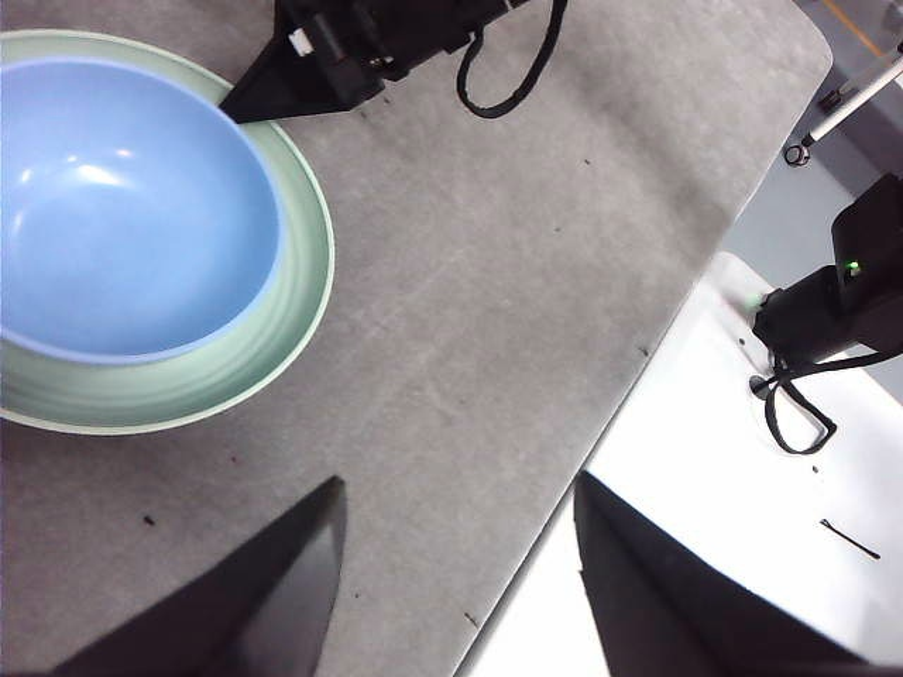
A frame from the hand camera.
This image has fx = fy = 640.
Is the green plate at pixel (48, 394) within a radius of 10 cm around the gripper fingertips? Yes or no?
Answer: no
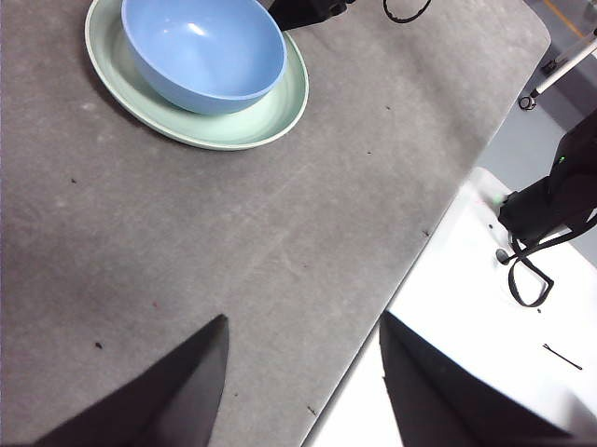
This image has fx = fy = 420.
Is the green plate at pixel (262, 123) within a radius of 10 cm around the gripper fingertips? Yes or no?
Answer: no
